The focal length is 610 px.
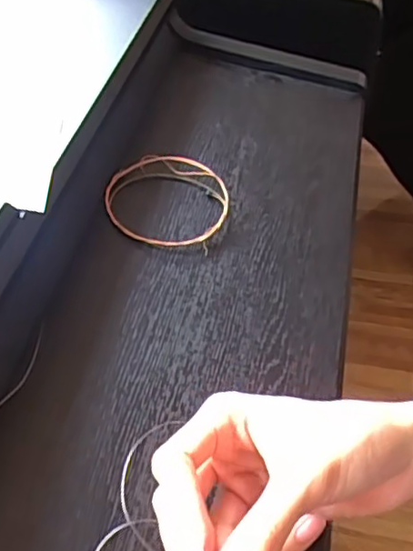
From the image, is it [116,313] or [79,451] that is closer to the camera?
[79,451]

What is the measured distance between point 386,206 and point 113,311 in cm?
134.0

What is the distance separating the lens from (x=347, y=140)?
0.55m

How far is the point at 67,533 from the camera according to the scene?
0.999 feet

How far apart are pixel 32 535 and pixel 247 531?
12.5 centimetres

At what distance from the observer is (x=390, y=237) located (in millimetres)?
1531

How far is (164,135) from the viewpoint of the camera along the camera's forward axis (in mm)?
528

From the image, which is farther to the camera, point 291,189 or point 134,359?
point 291,189

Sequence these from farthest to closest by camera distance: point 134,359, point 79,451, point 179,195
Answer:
point 179,195
point 134,359
point 79,451

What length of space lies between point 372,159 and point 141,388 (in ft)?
4.77

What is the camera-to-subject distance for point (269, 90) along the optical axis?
23.82 inches

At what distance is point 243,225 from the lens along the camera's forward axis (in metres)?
0.47

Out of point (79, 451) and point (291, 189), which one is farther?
point (291, 189)

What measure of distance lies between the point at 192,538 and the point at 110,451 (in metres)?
0.11

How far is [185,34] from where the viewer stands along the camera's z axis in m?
0.62

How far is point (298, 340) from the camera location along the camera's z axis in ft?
1.32

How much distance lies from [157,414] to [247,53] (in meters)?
0.42

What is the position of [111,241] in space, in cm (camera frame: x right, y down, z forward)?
(-7.1, -2.5, 45.1)

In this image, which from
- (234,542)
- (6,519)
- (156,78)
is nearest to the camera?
(234,542)

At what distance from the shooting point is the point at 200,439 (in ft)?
0.89

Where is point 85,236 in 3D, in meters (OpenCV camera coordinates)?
(-0.091, -0.029, 0.454)

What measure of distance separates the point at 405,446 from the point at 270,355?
0.13 metres

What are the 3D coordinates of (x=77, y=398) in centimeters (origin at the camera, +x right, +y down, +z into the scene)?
(-7.6, 7.3, 35.4)
